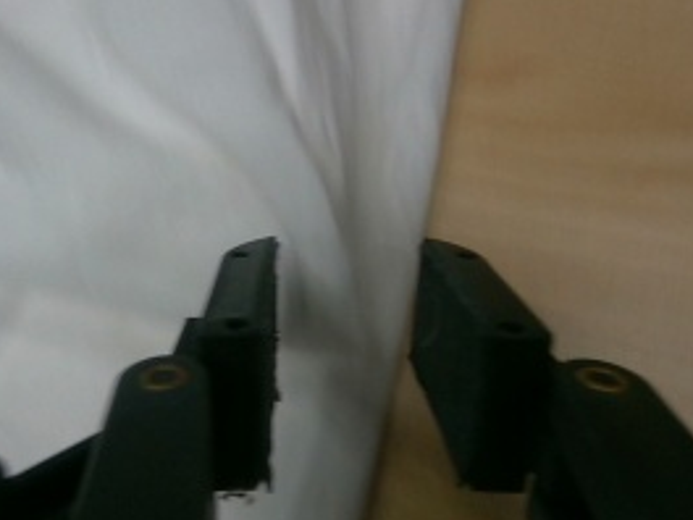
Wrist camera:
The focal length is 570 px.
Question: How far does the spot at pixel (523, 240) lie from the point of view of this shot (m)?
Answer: 0.14 m

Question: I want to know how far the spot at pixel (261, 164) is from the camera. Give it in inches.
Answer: 6 in

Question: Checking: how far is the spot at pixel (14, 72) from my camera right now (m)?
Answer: 0.18 m

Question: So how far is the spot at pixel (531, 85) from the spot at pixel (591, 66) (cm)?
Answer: 2 cm

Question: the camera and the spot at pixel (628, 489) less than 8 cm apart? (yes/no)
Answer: yes

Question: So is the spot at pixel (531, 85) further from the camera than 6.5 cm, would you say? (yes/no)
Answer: yes

